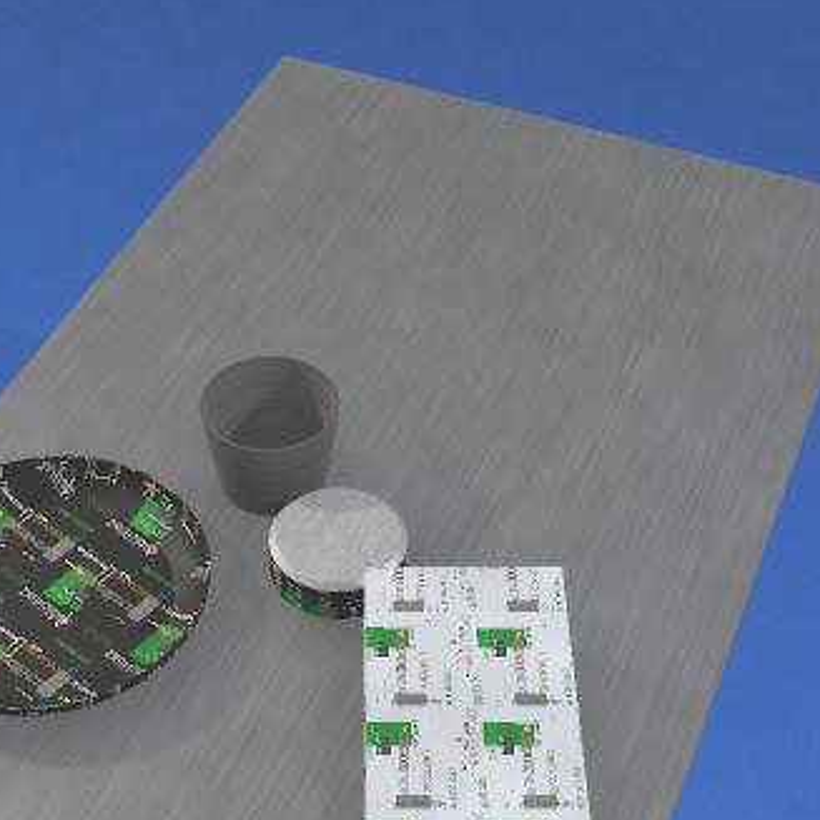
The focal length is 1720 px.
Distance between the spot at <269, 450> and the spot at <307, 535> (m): 0.06
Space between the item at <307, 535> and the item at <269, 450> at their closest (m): 0.01
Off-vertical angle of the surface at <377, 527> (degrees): 90
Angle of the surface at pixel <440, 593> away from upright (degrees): 90
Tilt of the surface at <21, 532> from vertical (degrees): 90
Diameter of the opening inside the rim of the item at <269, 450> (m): 0.08
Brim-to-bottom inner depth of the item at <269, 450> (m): 0.06
